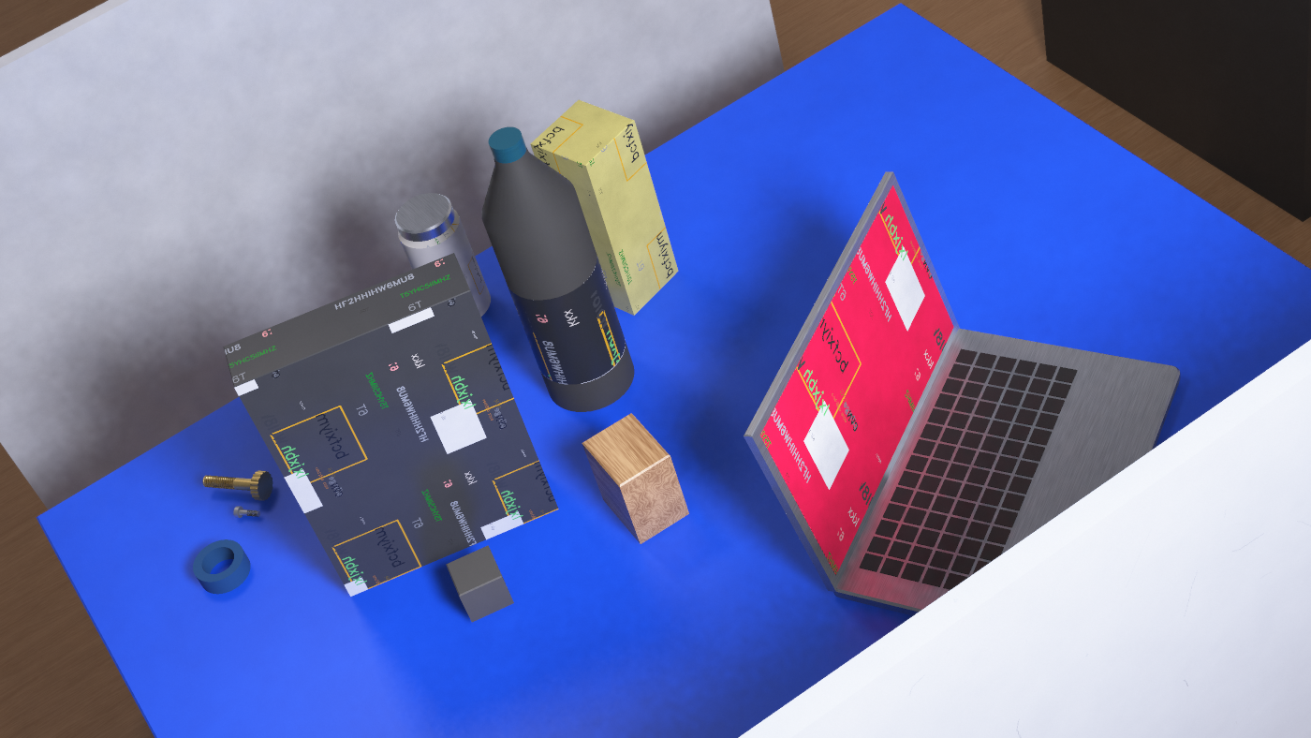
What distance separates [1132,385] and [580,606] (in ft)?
1.74

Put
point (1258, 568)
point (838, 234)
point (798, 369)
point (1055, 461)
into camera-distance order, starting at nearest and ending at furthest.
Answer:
1. point (1258, 568)
2. point (798, 369)
3. point (1055, 461)
4. point (838, 234)

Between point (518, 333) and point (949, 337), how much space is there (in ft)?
1.46

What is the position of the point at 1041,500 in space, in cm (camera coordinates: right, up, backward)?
(33.2, -11.3, -163.9)

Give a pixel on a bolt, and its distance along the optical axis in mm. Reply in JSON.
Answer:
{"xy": [253, 484], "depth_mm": 1842}

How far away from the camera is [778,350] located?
1.85 meters

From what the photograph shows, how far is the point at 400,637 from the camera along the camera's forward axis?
1.71m

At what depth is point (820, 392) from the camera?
1592mm

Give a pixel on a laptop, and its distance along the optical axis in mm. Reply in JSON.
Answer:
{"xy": [934, 424], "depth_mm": 1724}

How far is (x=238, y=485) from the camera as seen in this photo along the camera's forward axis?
1.86m

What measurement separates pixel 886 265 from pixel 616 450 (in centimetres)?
28.8

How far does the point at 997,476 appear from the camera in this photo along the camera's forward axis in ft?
5.47

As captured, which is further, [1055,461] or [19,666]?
[19,666]

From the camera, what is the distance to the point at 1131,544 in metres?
1.18

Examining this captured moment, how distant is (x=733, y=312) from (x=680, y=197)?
0.636 feet

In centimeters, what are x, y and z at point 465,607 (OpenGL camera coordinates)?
(-16.7, -21.0, -168.3)

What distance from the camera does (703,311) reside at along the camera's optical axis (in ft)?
6.26

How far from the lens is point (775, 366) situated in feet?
6.01

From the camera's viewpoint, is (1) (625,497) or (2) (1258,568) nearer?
(2) (1258,568)
